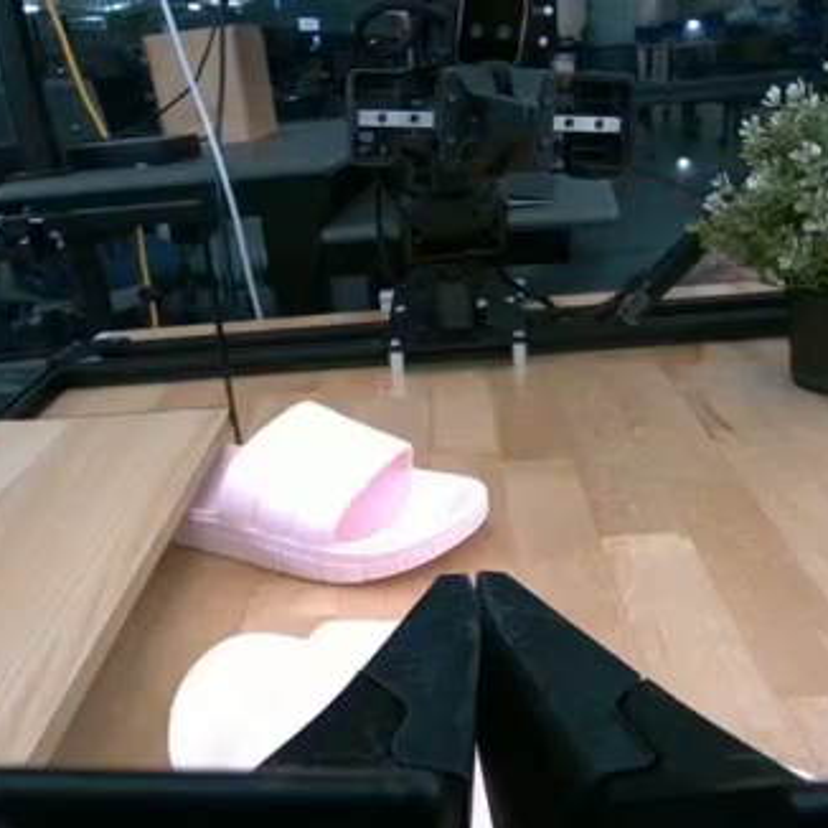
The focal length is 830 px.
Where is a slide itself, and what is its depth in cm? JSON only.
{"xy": [321, 509], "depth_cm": 43.2}
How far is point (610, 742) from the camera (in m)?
0.062
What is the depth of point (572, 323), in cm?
73.1
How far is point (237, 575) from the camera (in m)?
0.461
